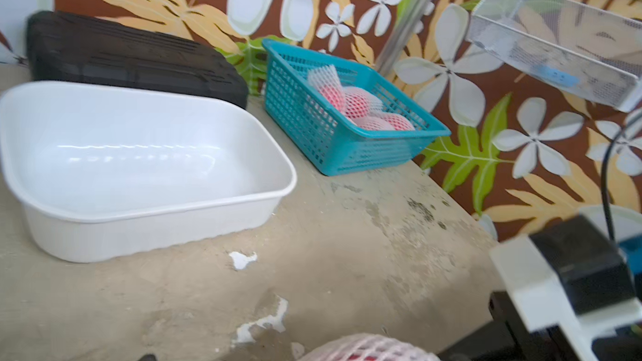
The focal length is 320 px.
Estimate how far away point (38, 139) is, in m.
0.288
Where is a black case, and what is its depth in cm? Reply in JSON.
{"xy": [84, 49], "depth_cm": 33.7}
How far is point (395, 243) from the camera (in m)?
0.464
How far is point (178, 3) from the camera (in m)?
0.472
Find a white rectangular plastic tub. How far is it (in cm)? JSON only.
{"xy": [134, 170], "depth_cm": 33.7}
